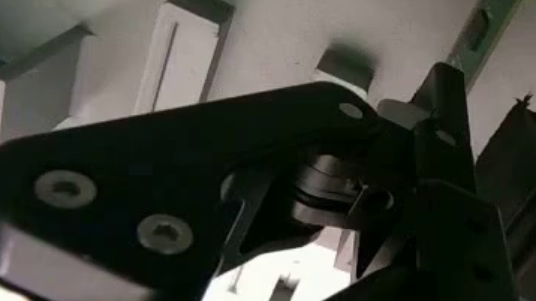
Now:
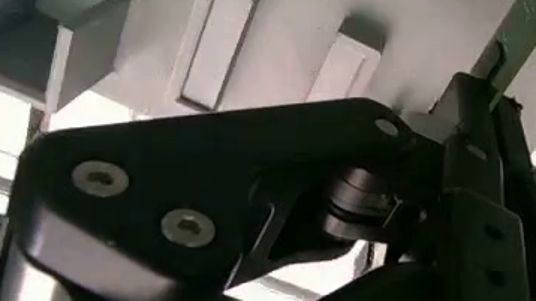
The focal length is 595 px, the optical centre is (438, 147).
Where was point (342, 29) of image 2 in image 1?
[321, 64]
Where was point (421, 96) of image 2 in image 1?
hidden
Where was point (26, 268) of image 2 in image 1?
on the gripper
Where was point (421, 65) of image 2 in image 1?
hidden
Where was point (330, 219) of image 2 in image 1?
on the gripper
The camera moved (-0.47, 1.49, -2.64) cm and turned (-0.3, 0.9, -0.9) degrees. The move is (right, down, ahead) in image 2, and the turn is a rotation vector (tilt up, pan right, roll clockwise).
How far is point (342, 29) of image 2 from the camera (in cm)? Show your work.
Same point in image 1: (321, 64)
Lens distortion: small
Without the rotation = (321, 64) rotated by (0.3, -0.9, 0.9) degrees = (313, 59)
Disparity in y = 59 - 29 = 30 px
Pixels from centre = 59 - 147 = -88 px
Depth = (focal length · move down - pixels from centre · move ahead) / disparity = (595 · 1.49 - (-88) · (-2.64)) / 30 = (886.55 - 232.32) / 30 = 654.23 / 30 = 21.8 cm
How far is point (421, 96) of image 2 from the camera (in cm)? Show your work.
Same point in image 1: hidden, so can't triangulate
Depth by eye ≈ 22.5 cm
